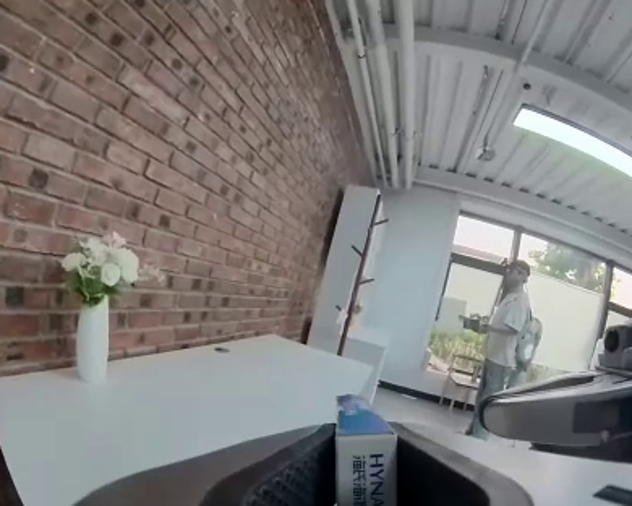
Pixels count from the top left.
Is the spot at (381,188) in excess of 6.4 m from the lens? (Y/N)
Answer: N
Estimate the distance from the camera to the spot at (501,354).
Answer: 1.45 m
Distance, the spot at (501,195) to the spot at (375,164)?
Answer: 1.62 m
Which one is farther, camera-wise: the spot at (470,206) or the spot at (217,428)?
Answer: the spot at (470,206)
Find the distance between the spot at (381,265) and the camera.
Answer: 2.88 m
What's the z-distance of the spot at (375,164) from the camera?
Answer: 2.69 m
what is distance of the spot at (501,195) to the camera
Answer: 2.55 m
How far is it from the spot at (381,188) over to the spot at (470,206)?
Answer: 1.19 m
